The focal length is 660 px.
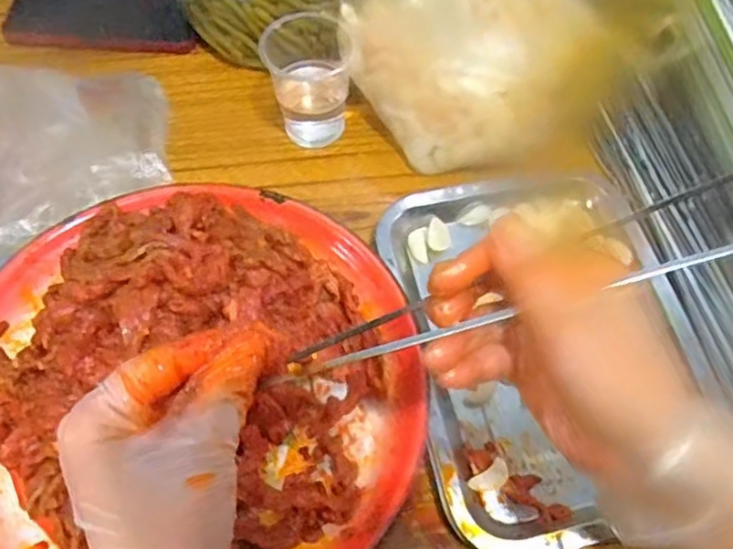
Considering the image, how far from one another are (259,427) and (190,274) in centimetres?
10.0

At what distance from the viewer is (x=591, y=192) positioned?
48.8cm

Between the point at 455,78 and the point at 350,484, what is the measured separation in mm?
284

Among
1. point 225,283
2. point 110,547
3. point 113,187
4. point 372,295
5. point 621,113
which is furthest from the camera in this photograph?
point 621,113

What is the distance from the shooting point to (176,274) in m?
0.384

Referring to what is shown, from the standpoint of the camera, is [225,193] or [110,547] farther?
[225,193]

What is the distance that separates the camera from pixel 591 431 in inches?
10.64

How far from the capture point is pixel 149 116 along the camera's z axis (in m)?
0.536

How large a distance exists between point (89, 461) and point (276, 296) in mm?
181

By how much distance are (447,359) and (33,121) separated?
412 mm

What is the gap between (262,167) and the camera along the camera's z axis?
532 mm

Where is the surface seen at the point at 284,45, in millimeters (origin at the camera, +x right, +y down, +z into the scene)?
(-66, -185, 544)

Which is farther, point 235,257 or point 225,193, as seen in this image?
point 225,193

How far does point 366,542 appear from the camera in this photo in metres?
0.361

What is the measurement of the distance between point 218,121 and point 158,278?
0.213 m

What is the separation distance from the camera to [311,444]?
40.8 cm

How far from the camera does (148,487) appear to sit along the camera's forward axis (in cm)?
23.6

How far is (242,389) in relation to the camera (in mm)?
264

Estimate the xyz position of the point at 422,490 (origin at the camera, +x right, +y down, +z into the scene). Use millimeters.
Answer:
(34, 131, 397)

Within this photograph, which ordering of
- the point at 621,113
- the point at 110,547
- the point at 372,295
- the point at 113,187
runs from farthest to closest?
the point at 621,113
the point at 113,187
the point at 372,295
the point at 110,547

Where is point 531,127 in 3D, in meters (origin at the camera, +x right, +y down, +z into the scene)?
(0.125, -0.111, 0.501)

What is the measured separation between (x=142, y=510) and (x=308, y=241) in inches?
10.25
